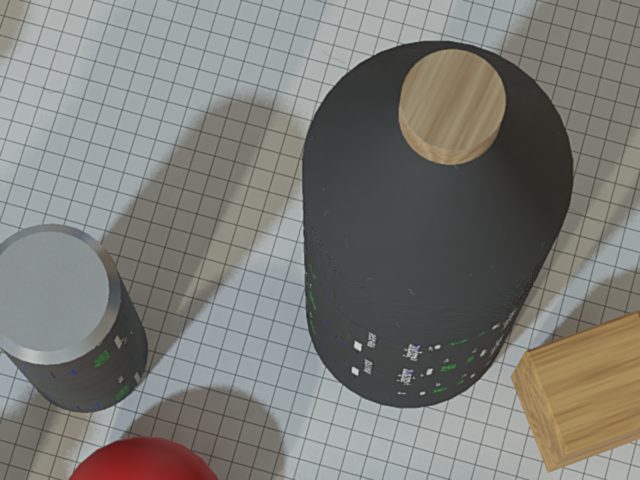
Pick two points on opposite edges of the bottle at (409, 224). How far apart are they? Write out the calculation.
True span ~ 8.7 cm
Endpoints: (303, 224), (562, 224)
Span in pixels = 562 - 303 = 259 px
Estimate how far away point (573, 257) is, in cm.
90.0
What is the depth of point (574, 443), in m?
0.814
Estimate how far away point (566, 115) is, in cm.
91.4
